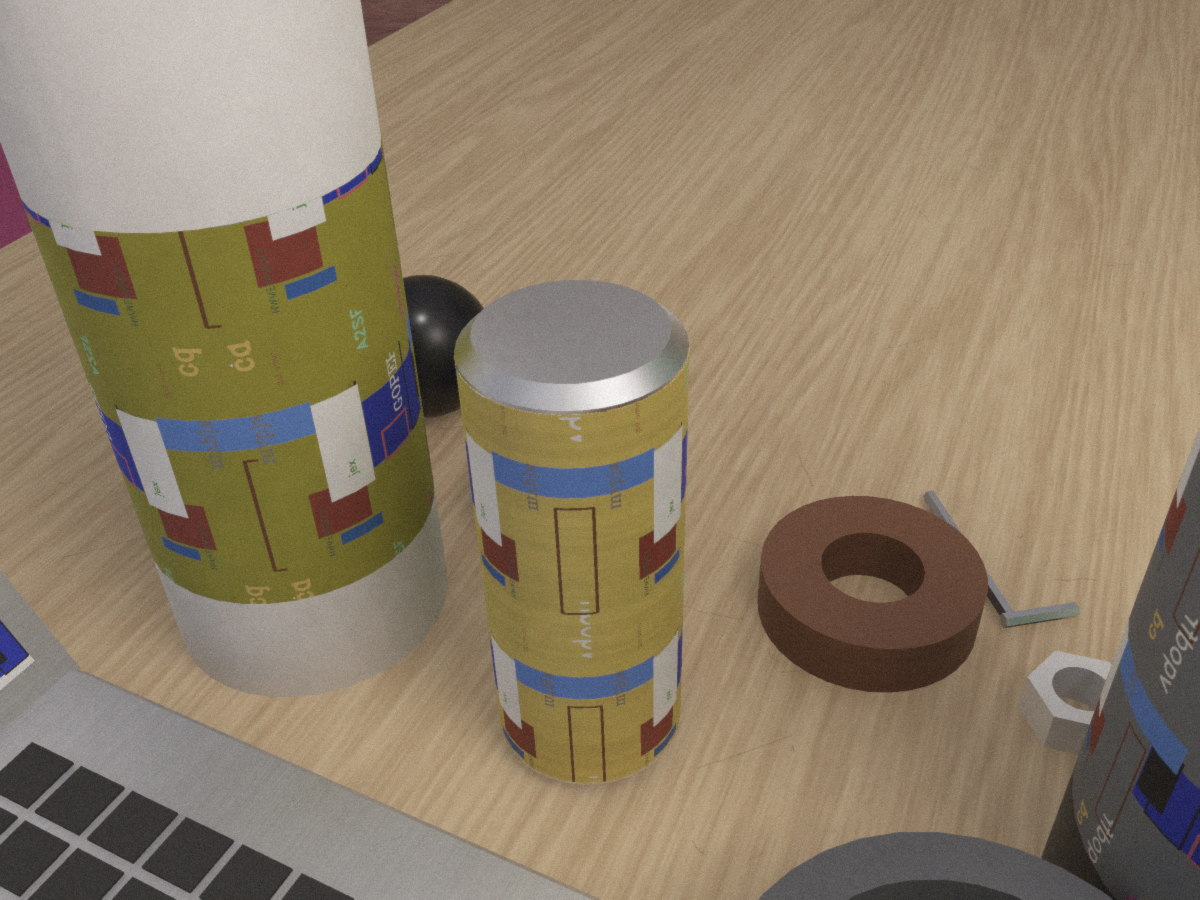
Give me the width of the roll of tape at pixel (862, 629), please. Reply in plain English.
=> The real width of the roll of tape at pixel (862, 629) is roughly 0.067 metres.
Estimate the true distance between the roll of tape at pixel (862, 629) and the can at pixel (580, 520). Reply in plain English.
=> The vector from the roll of tape at pixel (862, 629) to the can at pixel (580, 520) has a length of 0.121 metres.
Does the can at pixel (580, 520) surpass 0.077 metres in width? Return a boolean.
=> False
